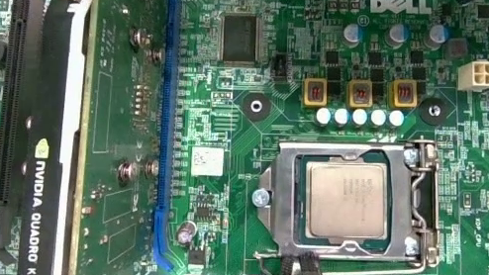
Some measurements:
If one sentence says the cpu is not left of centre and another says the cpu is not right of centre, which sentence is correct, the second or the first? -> the first
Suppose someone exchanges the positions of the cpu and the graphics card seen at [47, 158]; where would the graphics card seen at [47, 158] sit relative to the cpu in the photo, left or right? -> right
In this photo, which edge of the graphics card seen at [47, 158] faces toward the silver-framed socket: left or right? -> right
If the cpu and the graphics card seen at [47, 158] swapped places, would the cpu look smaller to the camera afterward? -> no
